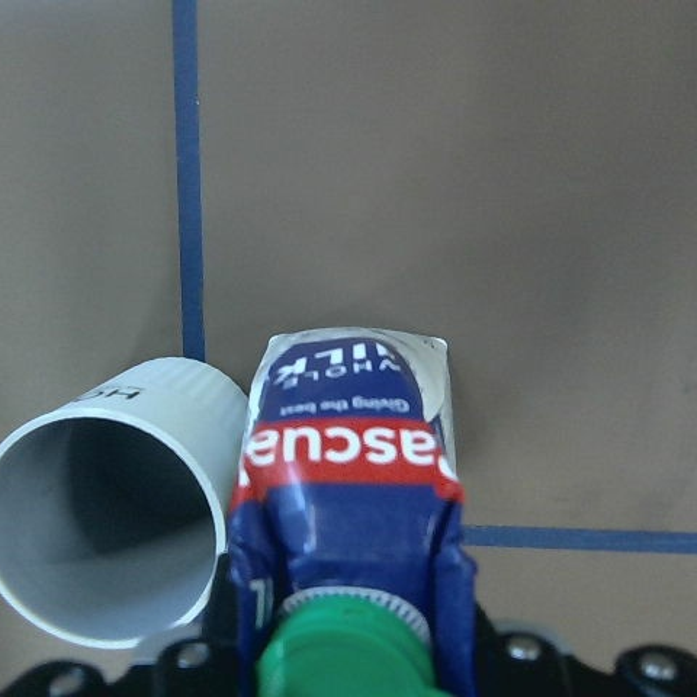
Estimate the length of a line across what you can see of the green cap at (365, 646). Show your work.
Real size ≈ 2.9 cm
Edge pixels: (267, 646), (424, 646)
Size in the image = 424 − 267 = 157 px
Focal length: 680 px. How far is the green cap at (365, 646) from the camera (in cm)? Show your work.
Distance = focal length × real size ÷ size in the image = 680 × 2.9 ÷ 157 = 12.6 cm
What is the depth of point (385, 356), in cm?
19.1
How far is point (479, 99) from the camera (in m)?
0.268
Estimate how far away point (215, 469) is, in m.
0.220
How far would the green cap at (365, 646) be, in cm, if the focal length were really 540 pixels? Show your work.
Distance = focal length × real size ÷ size in the image = 540 × 2.9 ÷ 157 = 10.0 cm
